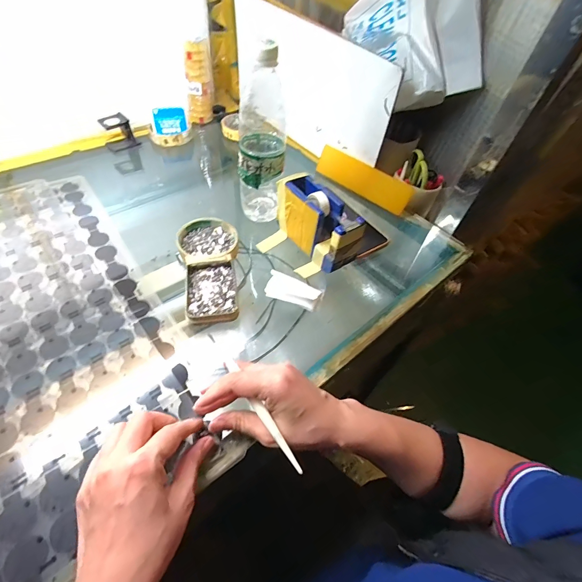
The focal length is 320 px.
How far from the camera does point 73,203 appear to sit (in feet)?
1.62

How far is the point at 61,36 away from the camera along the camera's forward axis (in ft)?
1.94

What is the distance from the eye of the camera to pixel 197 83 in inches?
25.62

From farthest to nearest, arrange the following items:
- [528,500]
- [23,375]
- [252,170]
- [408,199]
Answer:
[408,199] → [252,170] → [23,375] → [528,500]

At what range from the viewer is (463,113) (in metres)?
0.52

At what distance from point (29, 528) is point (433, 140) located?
0.74m

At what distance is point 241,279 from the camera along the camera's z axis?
65.4cm

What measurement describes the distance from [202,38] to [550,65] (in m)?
0.58

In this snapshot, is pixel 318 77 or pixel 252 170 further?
pixel 318 77

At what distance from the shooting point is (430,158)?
23.95 inches

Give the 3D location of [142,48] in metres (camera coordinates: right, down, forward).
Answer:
(-0.293, -0.480, 0.630)

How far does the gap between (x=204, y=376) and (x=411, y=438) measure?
0.22m

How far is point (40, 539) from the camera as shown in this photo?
0.808 feet

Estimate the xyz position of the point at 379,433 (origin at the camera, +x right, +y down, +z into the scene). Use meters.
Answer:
(0.080, 0.129, 0.289)

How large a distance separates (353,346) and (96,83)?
27.84 inches

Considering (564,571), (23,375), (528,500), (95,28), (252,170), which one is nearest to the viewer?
(564,571)

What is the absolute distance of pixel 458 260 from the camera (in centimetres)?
50.8

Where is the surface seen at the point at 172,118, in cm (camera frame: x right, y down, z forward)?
(-23.3, -33.9, 62.6)

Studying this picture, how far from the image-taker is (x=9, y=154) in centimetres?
56.1

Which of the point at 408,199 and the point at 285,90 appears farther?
the point at 285,90

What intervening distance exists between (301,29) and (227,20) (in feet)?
0.70

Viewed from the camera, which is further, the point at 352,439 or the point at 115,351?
the point at 115,351

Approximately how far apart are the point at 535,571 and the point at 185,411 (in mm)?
285
